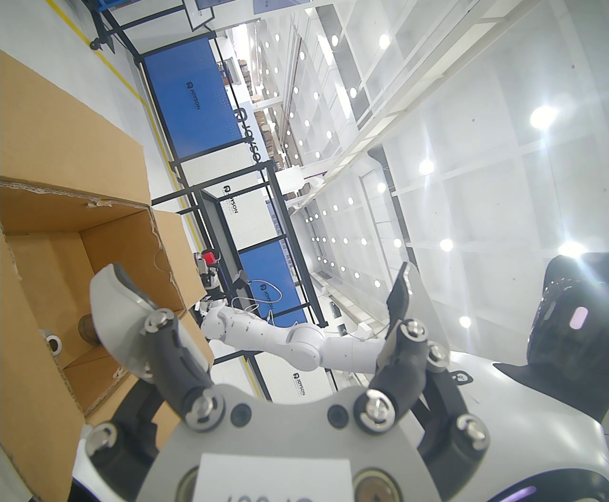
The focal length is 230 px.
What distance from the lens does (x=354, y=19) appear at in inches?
135.05

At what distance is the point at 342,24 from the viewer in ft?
11.527

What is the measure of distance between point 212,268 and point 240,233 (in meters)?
2.594

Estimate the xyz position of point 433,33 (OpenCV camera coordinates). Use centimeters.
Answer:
(191.3, -297.5, 279.3)

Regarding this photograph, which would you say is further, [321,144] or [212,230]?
[321,144]

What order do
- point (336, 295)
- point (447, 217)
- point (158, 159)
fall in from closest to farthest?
1. point (158, 159)
2. point (447, 217)
3. point (336, 295)

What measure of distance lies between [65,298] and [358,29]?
516.2 cm

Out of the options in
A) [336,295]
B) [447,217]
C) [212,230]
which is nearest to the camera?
[212,230]

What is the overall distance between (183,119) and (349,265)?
210.04 inches

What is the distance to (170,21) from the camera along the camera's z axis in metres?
2.547

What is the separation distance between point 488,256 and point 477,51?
2874mm

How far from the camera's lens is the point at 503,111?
2702mm

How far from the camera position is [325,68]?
4322mm

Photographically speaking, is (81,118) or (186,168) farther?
(186,168)

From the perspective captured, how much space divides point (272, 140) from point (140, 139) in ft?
14.081

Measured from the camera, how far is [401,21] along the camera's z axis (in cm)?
297.5

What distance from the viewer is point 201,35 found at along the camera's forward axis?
9.564 feet

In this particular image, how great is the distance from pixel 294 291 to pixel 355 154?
3610 mm

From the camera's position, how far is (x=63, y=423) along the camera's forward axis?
0.153 m

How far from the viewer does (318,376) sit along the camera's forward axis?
3.454 m

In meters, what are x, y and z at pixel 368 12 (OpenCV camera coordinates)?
(1.197, -3.771, 3.257)

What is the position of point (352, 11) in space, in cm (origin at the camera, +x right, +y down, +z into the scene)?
(96.5, -384.4, 331.0)
